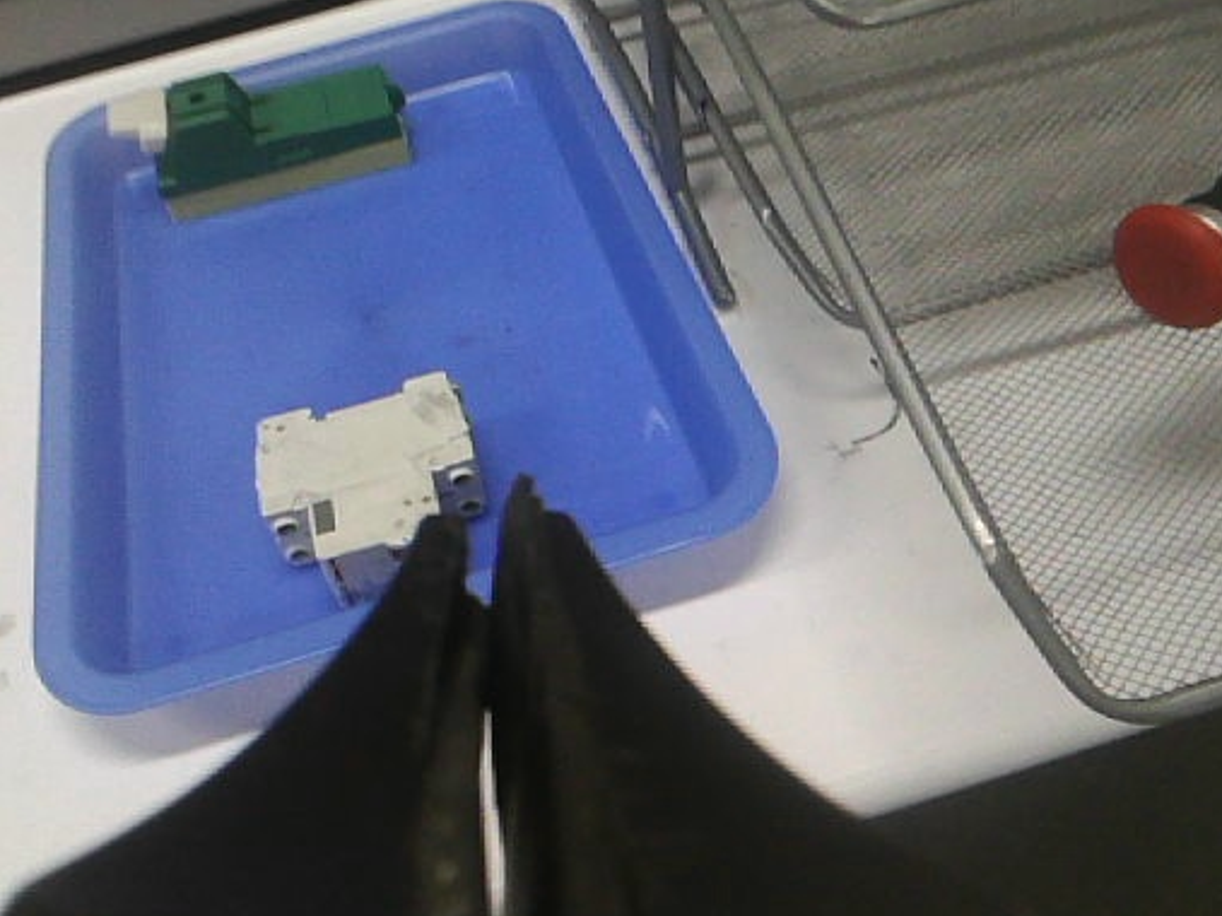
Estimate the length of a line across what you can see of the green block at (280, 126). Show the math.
Actual size ≈ 11.4 cm
Edge pixels: (160, 155), (404, 97)
Size in pixels = √((404 − 160)² + (155 − 97)²) = 251 px
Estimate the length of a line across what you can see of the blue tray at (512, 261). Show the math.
Actual size ≈ 25.2 cm
Edge pixels: (41, 432), (674, 242)
Size in pixels = √((674 − 41)² + (432 − 242)²) = 661 px
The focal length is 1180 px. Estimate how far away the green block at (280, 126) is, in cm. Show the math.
Depth = focal length × actual size ÷ size in pixels = 1180 × 11.4 ÷ 251 = 53.6 cm
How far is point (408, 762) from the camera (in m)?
0.068
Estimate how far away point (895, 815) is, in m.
0.349
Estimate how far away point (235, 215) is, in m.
0.556
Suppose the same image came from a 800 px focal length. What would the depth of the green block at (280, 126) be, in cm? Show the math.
Depth = focal length × actual size ÷ size in pixels = 800 × 11.4 ÷ 251 = 36.3 cm
